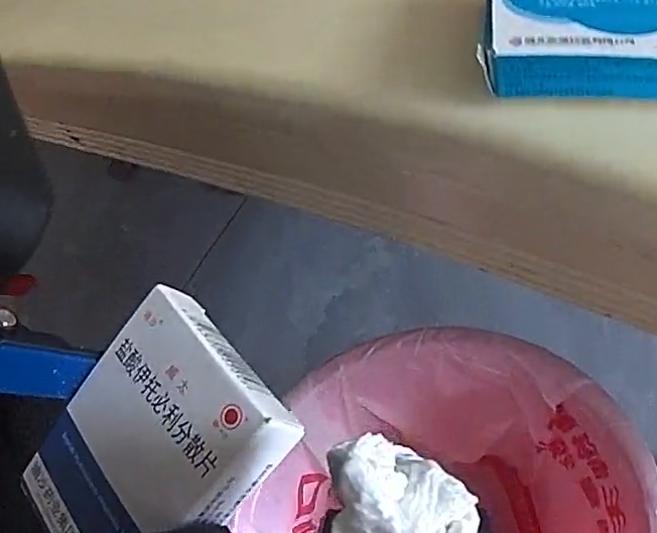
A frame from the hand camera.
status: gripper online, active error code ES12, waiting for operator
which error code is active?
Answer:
ES12
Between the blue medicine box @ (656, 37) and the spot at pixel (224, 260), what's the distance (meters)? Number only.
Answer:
0.672
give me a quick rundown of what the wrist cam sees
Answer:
A white and blue box with Chinese text is at the lower left, next to a round bin with a printed liner and a crumpled white wad in it. Above them is the edge of a pale wooden tabletop with another blue and white box at the top right. The floor below is grey.
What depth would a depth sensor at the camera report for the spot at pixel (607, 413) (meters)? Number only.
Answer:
0.310
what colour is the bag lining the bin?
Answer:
Pinkish red
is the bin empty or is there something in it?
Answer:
Something in it
